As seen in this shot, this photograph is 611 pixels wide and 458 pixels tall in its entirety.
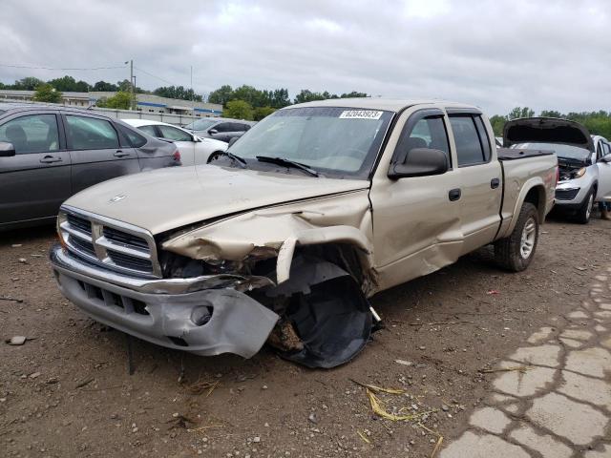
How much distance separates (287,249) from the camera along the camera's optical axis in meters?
2.63

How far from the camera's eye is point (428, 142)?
416cm

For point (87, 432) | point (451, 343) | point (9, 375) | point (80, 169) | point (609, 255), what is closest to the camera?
point (87, 432)

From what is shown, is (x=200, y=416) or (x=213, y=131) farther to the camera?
(x=213, y=131)

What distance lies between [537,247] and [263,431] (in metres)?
5.80

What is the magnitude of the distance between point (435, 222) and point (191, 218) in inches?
82.5

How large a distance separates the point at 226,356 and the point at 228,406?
56 centimetres

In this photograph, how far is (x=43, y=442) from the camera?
8.13 ft

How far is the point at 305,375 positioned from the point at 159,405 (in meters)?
0.87

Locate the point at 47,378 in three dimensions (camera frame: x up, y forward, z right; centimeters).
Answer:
(-88, 302, -153)

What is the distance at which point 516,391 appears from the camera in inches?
124

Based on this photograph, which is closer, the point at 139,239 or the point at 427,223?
the point at 139,239

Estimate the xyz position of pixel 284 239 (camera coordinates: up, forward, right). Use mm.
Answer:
(-53, 2678, -108)

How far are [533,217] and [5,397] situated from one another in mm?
5246

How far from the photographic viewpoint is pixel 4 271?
189 inches

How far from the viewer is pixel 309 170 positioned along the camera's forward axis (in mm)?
3584

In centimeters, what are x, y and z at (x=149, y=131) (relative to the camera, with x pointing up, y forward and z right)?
(213, 1113, -340)

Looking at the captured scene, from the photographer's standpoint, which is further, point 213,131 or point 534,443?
point 213,131

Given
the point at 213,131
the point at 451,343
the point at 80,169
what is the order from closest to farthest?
the point at 451,343
the point at 80,169
the point at 213,131

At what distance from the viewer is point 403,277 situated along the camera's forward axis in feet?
12.6

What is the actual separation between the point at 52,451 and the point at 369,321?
6.36ft

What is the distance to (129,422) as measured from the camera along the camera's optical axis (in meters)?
2.65

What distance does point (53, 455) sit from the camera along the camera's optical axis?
2389 millimetres
